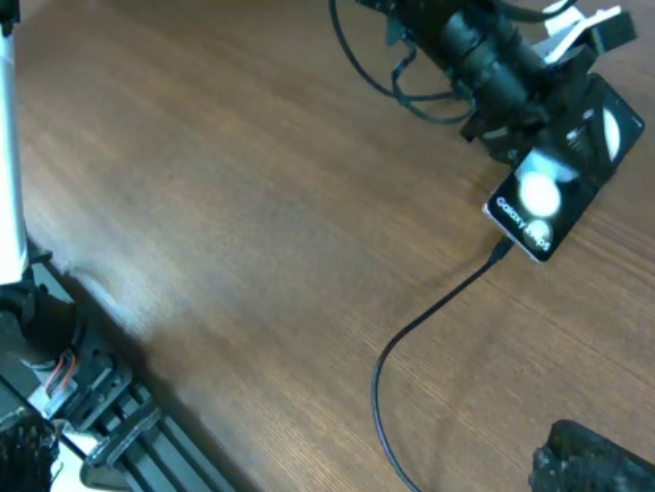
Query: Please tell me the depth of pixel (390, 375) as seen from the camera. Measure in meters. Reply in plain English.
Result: Pixel (390, 375) appears at a camera distance of 0.416 m.
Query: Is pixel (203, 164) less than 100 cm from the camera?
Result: Yes
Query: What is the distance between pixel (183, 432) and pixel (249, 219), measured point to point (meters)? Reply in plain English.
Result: distance from pixel (183, 432) to pixel (249, 219) is roughly 0.213 m
